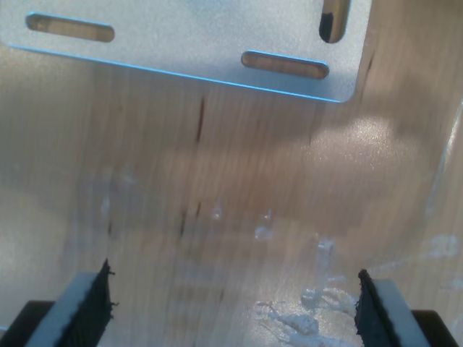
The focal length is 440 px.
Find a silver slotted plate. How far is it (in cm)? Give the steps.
Position in the image: (203, 43)
Opposite edges: (40, 50), (362, 50)
Size in the image = 362 - 40 = 322 px
True size ≈ 11.4 cm
Depth = focal length · true size / size in the image = 440 · 11.4 / 322 = 15.6 cm
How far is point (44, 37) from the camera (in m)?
0.16
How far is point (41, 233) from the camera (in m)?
0.17
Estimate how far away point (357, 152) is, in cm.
16.5
